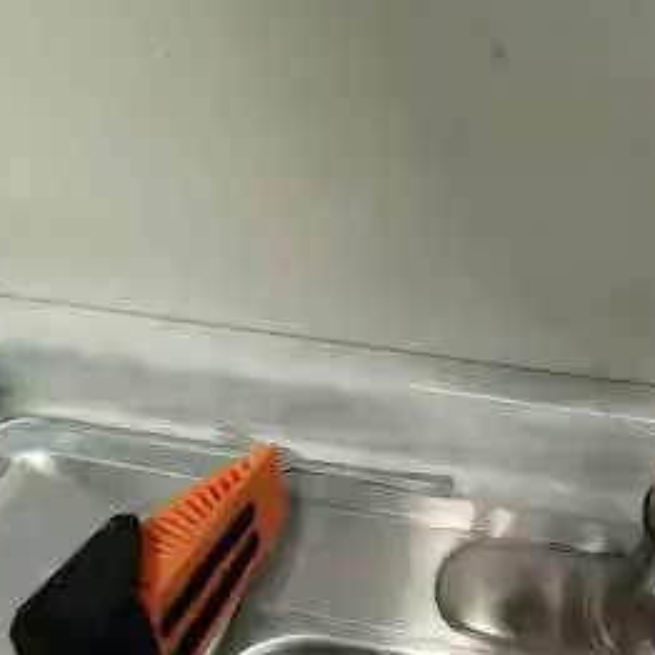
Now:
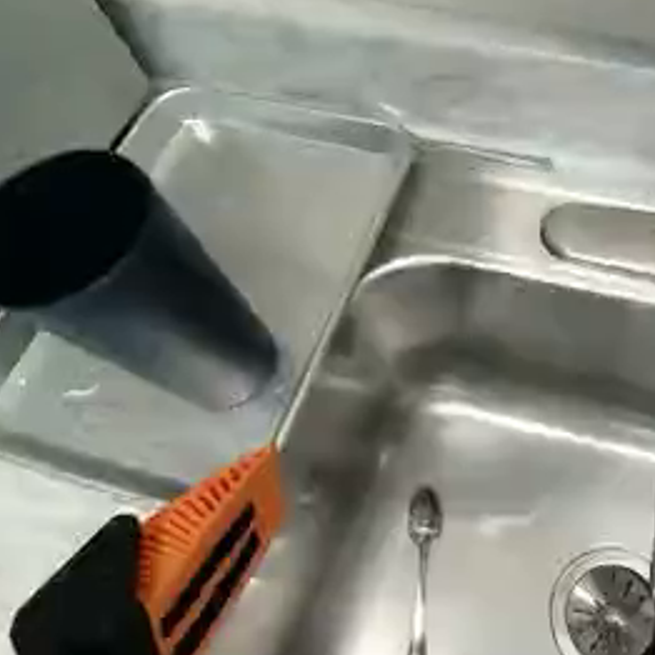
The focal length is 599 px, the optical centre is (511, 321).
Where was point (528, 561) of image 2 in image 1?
out of view
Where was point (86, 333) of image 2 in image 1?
out of view
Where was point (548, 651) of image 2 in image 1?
out of view
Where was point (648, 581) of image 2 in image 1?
out of view
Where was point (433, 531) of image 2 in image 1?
out of view
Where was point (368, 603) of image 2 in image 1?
out of view
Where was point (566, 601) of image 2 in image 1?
out of view
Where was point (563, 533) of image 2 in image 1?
out of view
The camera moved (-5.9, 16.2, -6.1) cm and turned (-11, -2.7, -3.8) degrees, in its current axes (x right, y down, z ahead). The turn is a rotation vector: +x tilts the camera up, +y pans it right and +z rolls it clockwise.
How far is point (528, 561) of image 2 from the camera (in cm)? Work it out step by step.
Match in image 1: out of view, so can't triangulate
Estimated depth ~ 56.4 cm
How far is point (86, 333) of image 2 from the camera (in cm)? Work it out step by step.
Match in image 1: out of view, so can't triangulate
Estimated depth ~ 28.0 cm
